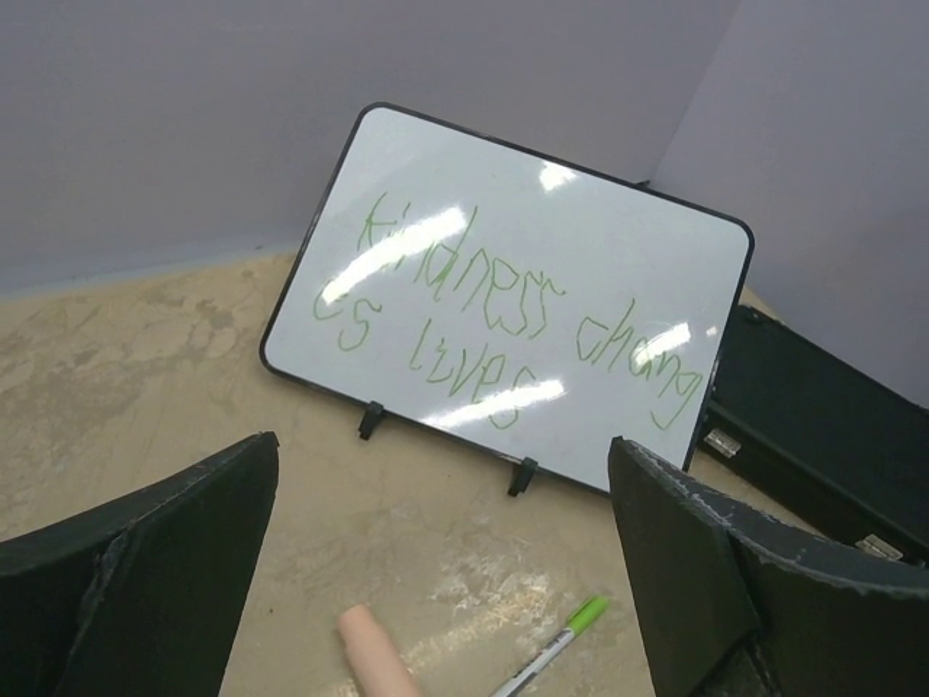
1. Does the end effector need a leftward or rightward shift to align with the green cap at (x=595, y=606)?
Options: left | right
right
2. Sideways, where's the whiteboard at (x=530, y=305) compared to the fingertips?
Options: 0.064 m to the right | 0.064 m to the left
0.064 m to the right
